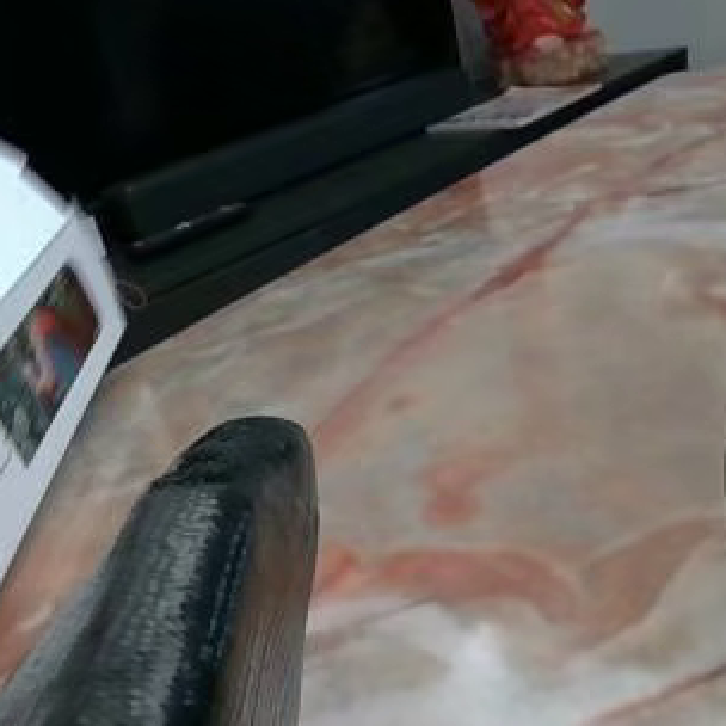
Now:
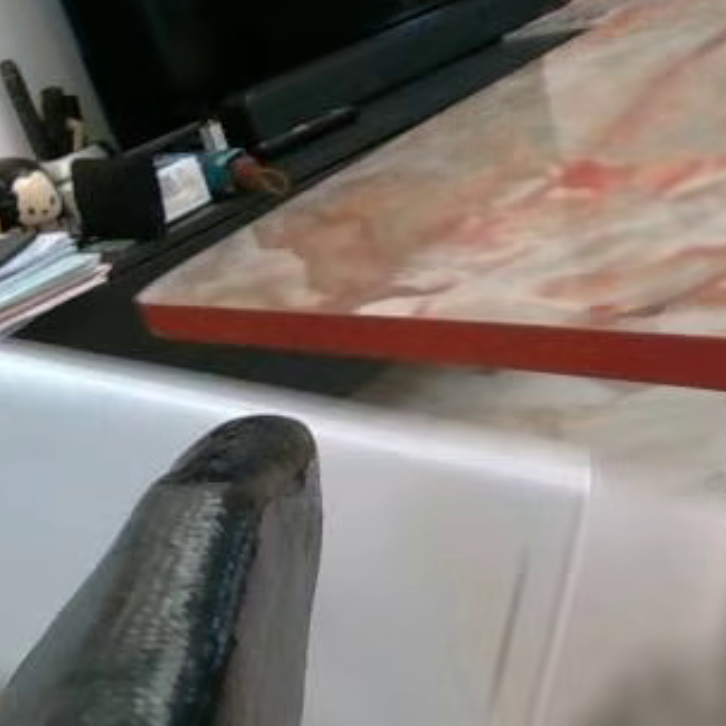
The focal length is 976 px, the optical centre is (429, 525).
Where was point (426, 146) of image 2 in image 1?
[120, 402]
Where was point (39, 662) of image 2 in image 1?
on the gripper
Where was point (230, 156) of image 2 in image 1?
hidden
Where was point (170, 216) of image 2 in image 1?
hidden
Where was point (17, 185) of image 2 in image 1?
out of view
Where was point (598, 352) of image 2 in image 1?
out of view
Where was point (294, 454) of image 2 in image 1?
on the gripper
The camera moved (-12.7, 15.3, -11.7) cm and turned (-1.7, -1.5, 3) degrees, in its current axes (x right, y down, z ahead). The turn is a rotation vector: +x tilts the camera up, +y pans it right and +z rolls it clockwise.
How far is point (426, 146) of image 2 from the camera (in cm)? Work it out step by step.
In image 1: (120, 402)
Lens distortion: small
Without the rotation = (120, 402) rotated by (1.7, 1.5, -3) degrees = (140, 389)
Parallax in x = 140 - 426 = -286 px
Pixels from centre = 140 - 429 = -289 px
Depth = (focal length * move right - pixels from centre * move ahead) / parallax = (976 * (-12.7) - (-289) * (-11.7)) / (-286) = (-12395.2 - 3381.3) / (-286) = -15776.5 / (-286) = 55.2 cm
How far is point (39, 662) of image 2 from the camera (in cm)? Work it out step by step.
In image 1: it moves with the camera, so can't triangulate
Depth by eye ~ 6.1 cm
